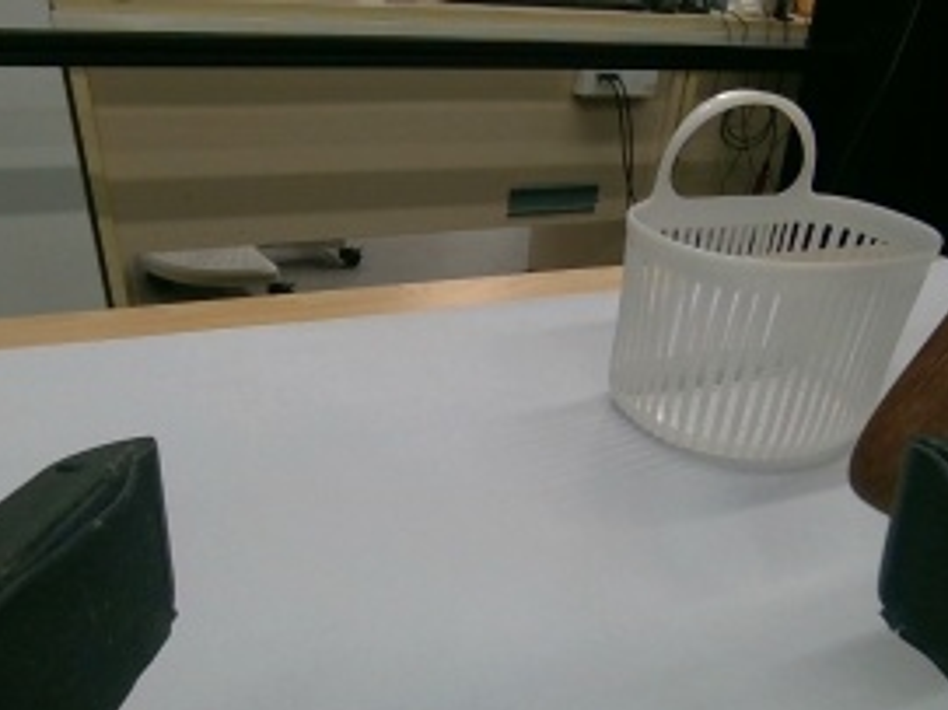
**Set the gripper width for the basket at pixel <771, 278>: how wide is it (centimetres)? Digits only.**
11.9

